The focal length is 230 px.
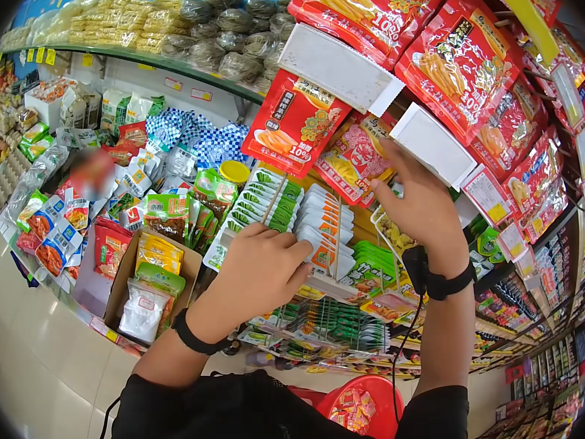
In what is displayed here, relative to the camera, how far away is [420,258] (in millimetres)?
267

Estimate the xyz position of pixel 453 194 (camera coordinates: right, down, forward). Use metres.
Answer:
(0.230, -0.036, 0.265)

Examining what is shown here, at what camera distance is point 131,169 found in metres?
0.64

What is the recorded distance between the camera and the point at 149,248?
490 millimetres

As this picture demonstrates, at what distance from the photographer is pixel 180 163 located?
2.569 ft

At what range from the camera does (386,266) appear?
0.45m

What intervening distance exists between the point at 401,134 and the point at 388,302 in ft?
0.93

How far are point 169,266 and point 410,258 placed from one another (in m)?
0.53

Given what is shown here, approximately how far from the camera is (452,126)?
174 mm

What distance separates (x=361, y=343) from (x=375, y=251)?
397 millimetres

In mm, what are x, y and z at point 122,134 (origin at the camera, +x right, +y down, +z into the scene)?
(-759, -380, 758)

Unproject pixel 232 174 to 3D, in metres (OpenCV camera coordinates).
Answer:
(-0.187, -0.140, 0.691)

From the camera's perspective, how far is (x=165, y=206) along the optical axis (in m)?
0.56

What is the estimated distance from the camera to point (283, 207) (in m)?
0.43

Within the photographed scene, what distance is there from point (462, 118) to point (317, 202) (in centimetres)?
34.1

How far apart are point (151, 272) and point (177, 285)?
0.08 metres

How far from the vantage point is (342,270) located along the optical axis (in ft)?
1.39
